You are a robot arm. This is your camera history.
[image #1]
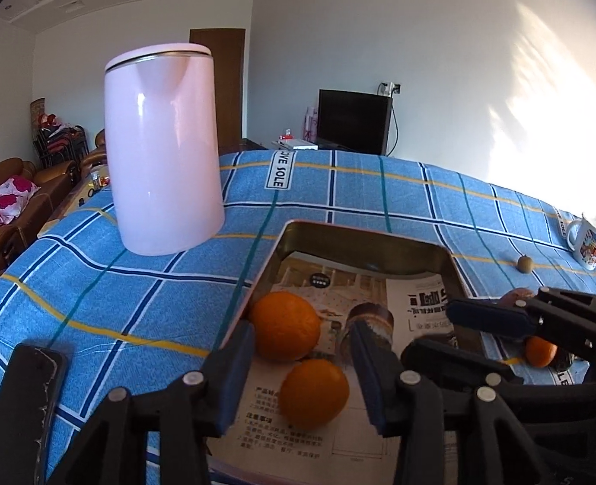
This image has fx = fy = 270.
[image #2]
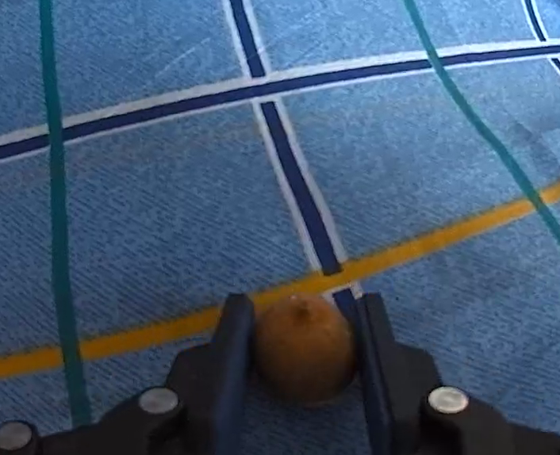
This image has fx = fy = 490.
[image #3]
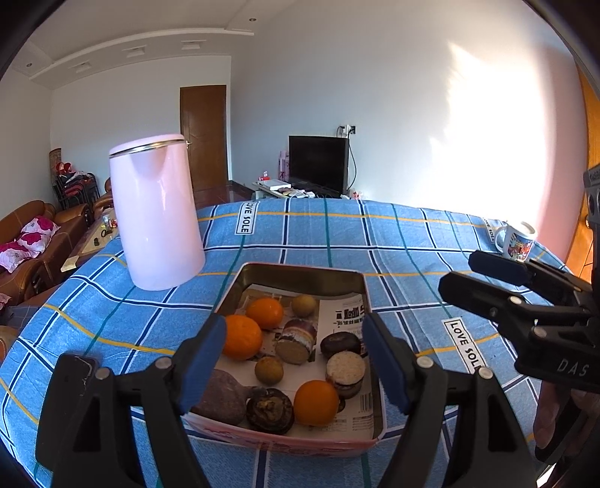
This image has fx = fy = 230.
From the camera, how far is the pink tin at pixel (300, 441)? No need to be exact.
Approx. 0.10 m
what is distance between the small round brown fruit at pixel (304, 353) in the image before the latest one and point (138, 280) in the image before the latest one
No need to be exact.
Approx. 0.06 m
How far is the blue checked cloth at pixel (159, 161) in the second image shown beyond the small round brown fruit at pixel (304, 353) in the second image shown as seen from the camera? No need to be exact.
Approx. 0.05 m
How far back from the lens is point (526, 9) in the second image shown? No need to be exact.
Approx. 0.21 m
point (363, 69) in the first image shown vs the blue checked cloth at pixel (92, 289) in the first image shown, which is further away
Point (363, 69) in the first image shown
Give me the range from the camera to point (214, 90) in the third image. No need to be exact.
Approx. 3.21 m
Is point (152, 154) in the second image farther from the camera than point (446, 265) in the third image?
No
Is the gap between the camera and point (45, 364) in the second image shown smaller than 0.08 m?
No
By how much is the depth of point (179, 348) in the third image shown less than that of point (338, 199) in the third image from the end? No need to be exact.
0.29 m
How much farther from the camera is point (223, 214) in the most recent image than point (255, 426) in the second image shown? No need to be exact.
0.33 m
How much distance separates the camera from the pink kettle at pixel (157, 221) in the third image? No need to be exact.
Approx. 0.26 m
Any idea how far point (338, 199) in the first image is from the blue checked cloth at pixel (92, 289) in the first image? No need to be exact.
Approx. 0.32 m
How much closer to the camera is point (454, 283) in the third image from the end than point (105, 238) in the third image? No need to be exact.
1.03 m
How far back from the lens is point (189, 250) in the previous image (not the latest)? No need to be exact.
Approx. 0.14 m
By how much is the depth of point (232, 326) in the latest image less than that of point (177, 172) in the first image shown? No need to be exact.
0.04 m
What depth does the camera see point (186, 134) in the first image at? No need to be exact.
Approx. 0.22 m
